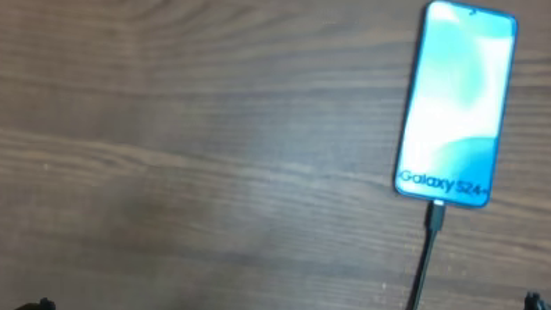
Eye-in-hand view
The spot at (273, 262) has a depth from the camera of 34.4 centimetres.
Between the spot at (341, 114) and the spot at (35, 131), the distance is 23.5 centimetres.
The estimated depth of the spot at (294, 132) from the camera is 35.4 centimetres.
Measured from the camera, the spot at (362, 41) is 36.5 centimetres away.
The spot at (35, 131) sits 34.0 centimetres from the camera.
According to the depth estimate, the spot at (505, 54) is 36.3 centimetres from the camera.
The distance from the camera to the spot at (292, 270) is 34.4 centimetres.
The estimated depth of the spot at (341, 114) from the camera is 35.8 centimetres.
